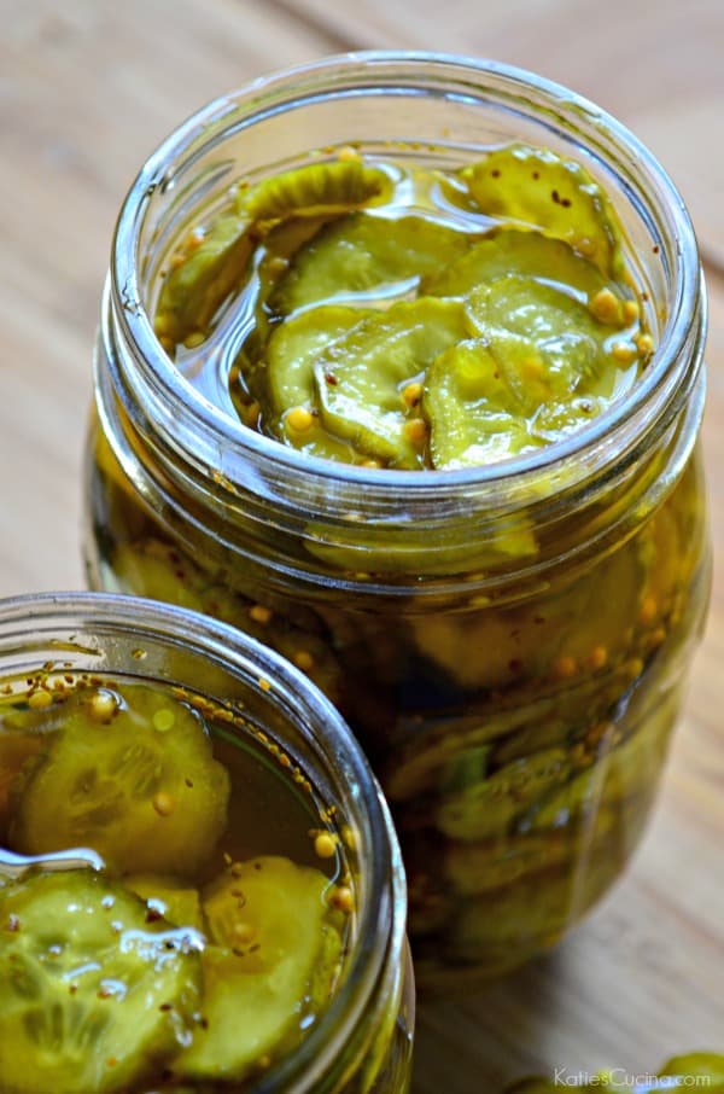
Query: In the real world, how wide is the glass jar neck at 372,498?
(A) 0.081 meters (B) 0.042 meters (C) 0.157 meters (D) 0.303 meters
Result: A
